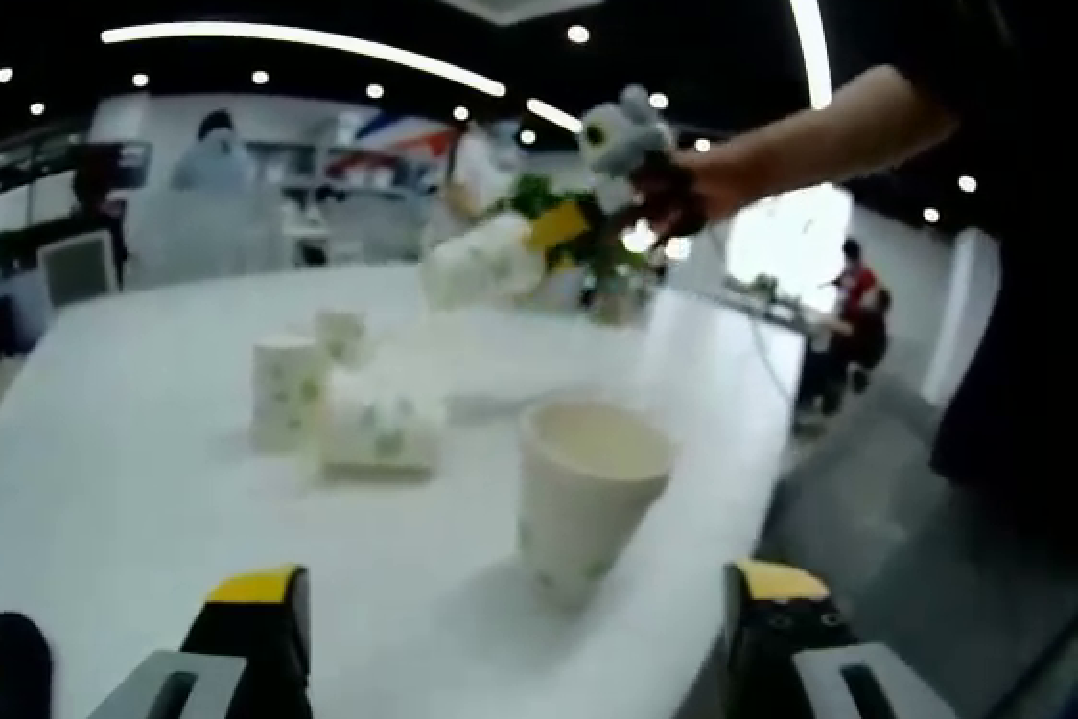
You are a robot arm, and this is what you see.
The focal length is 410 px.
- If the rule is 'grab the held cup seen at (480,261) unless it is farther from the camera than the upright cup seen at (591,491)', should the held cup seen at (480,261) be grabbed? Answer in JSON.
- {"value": "no"}
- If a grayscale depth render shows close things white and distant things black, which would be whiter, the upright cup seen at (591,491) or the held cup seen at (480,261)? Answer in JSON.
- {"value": "the upright cup"}
